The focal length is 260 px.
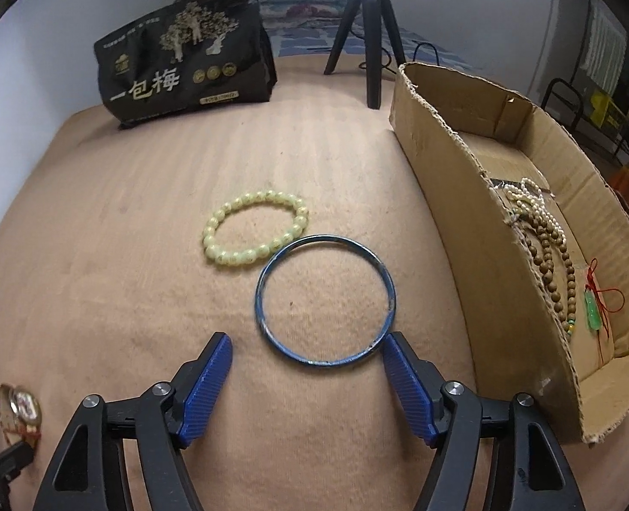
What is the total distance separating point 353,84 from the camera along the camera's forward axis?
29.1 centimetres

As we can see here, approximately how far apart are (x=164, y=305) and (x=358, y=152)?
0.569 feet

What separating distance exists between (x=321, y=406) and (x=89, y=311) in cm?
15.5

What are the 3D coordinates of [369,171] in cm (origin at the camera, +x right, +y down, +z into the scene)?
(3.9, -6.1, 18.1)

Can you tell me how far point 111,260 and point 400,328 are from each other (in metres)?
0.19

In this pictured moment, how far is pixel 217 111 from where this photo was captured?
0.25 meters

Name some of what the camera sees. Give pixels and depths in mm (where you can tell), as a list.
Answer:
- pearl strand [532, 196]
- blue bangle [325, 299]
- cardboard box [463, 162]: 95 mm
- black snack bag [185, 67]: 219 mm
- pale green bead bracelet [256, 233]
- tripod [369, 37]

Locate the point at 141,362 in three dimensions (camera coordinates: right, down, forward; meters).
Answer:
(-0.091, 0.056, 0.109)

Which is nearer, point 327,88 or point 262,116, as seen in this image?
point 262,116

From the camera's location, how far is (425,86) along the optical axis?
0.18 m

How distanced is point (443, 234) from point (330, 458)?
13.1 cm

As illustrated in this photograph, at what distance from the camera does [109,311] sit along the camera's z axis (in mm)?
124

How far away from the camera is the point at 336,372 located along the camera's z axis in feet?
0.36

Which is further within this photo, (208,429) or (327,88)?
(327,88)

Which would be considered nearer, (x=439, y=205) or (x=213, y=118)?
(x=439, y=205)

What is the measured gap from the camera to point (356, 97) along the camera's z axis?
0.26 meters

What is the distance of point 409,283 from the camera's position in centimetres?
13.2

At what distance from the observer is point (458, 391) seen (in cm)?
6.8
